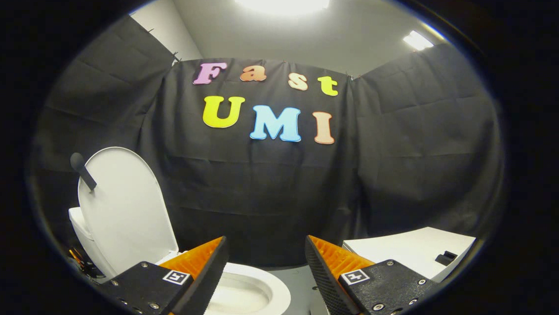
- point (309, 284) vs point (201, 68) nearer: point (309, 284)
- larger camera distance point (365, 229) or point (192, 60): point (192, 60)
- farther one between point (232, 80) and point (201, 167): point (232, 80)
- depth at point (197, 62): 118.0 cm
